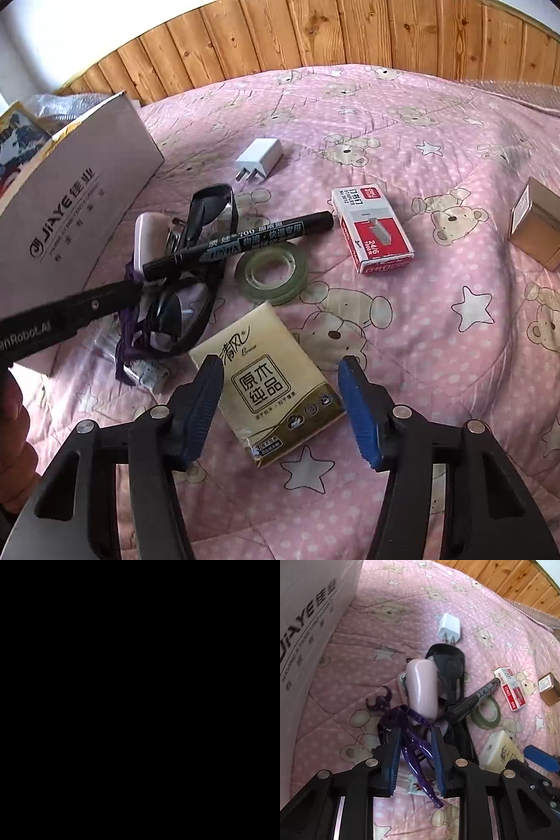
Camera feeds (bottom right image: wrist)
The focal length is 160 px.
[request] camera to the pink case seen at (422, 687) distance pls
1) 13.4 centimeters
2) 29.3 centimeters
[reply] 1)
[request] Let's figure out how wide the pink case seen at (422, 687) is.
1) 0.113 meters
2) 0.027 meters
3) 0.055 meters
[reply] 2)
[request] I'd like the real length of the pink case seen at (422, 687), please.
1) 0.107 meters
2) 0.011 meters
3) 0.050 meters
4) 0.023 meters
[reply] 3)
